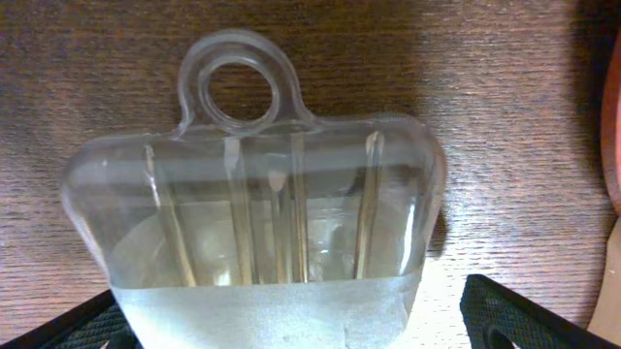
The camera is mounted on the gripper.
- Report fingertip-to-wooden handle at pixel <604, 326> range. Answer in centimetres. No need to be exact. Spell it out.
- twelve centimetres
